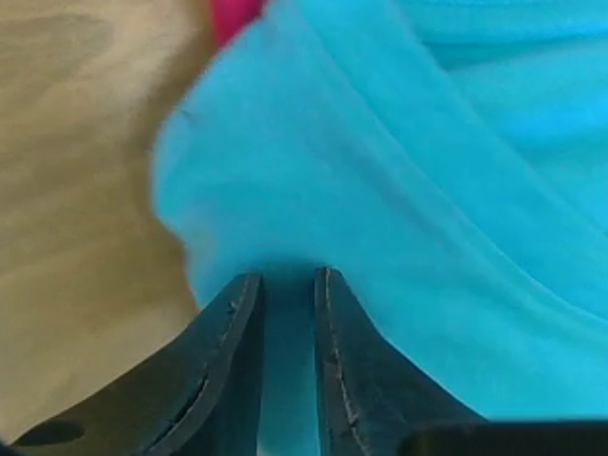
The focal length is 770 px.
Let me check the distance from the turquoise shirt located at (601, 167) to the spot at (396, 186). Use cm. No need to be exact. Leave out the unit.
6
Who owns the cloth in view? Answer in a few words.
I can't tell from the photo.
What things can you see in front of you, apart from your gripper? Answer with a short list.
Turquoise cloth, something red, a wooden-looking surface
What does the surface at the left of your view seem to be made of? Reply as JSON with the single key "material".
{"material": "wood"}
